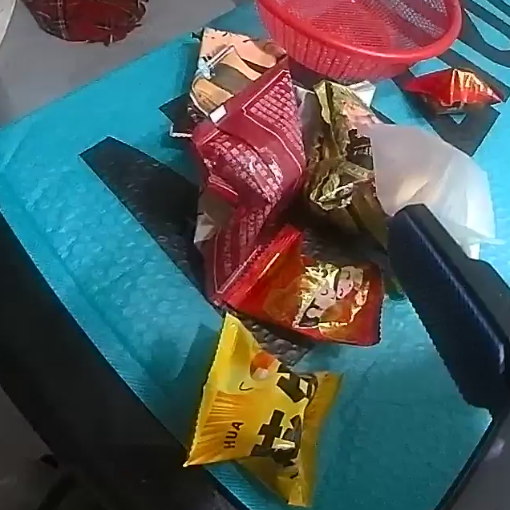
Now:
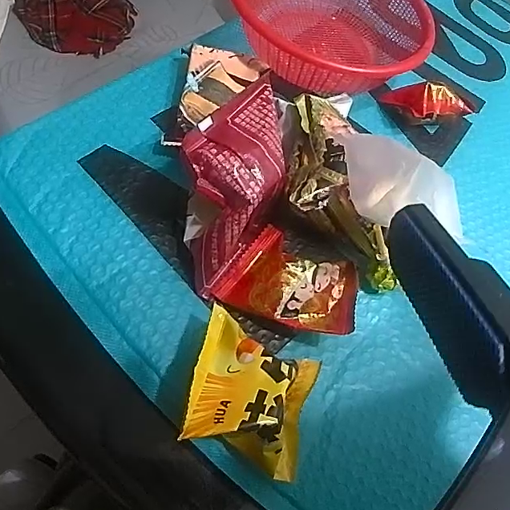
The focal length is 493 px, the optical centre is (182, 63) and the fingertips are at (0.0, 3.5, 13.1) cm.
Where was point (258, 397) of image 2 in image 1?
[273, 418]
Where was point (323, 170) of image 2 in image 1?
[346, 164]
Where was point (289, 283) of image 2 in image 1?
[308, 289]
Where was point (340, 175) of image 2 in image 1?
[364, 169]
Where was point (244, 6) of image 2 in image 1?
out of view
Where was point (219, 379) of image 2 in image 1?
[230, 398]
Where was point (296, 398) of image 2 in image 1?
[314, 415]
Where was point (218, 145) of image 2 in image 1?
[232, 137]
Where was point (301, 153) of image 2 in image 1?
[322, 146]
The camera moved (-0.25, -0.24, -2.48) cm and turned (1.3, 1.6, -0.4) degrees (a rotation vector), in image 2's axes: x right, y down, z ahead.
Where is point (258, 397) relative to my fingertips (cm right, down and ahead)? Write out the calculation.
In image 1: (273, 418)
Lens distortion: too large to triangulate
Depth by eye ≈ 17.8 cm
Right of the camera ≈ 3.3 cm
Down from the camera ≈ 14.7 cm
From the fingertips = (right, down, depth) - fingertips = (3.3, 14.7, 17.8) - (0.0, 3.5, 13.1) = (3.3, 11.2, 4.7) cm
If I closed now, would that point be between the fingertips? no
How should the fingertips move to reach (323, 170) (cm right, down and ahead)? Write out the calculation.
In image 1: (346, 164)
Lens distortion: too large to triangulate
Depth by eye ≈ 26.6 cm
Right of the camera ≈ 8.0 cm
Down from the camera ≈ 6.1 cm
From the fingertips = (right, down, depth) - fingertips = (8.0, 6.1, 26.6) - (0.0, 3.5, 13.1) = (8.0, 2.6, 13.5) cm
If I closed now, would that point be between the fingertips? no
